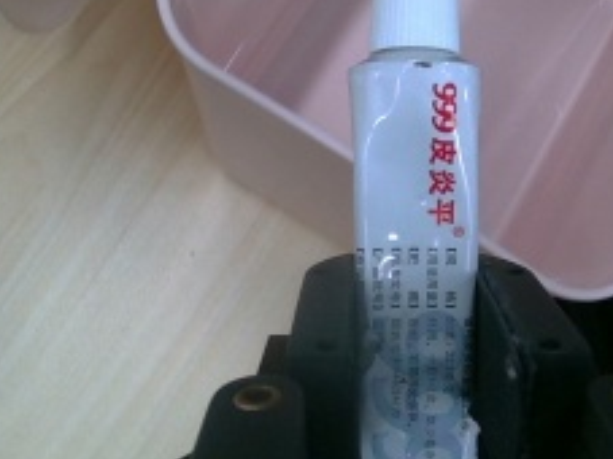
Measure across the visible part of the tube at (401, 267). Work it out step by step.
Actual span ≈ 2.0 cm
Endpoints: (357, 267), (476, 267)
Span in pixels = 476 − 357 = 119 px
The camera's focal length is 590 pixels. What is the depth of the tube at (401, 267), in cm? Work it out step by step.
Depth = focal length × actual span / span in pixels = 590 × 2.0 / 119 = 9.9 cm
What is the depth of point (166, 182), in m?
0.272
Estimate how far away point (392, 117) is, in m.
0.094
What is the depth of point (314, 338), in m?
0.080
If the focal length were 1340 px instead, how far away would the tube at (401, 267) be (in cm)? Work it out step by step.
Depth = focal length × actual span / span in pixels = 1340 × 2.0 / 119 = 22.5 cm
